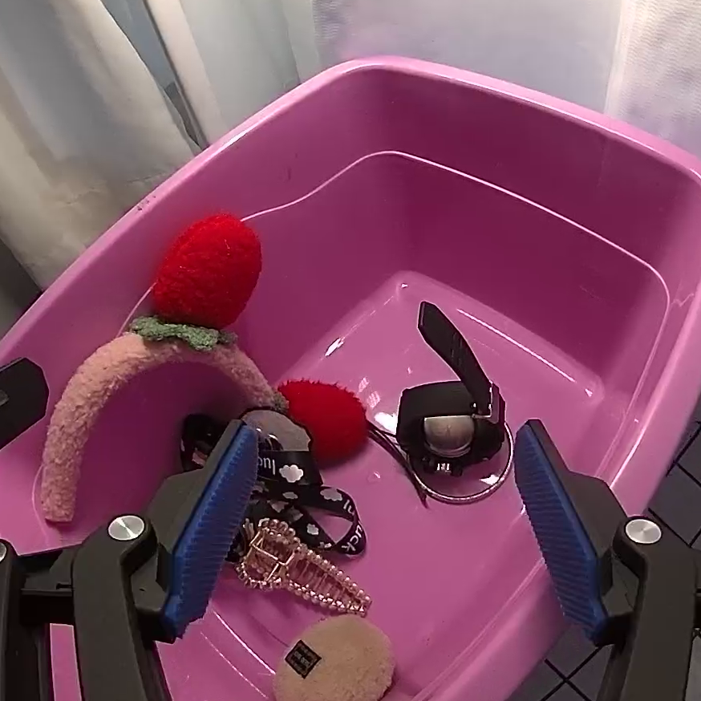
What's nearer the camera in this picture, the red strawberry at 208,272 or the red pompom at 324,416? the red strawberry
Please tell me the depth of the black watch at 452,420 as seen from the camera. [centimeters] 29.1 centimeters
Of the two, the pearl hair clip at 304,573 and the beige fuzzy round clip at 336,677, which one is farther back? the pearl hair clip
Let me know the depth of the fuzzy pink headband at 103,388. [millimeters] 218 millimeters
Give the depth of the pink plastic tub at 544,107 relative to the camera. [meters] 0.225 meters
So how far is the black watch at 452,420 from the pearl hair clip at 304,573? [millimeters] 136 millimeters
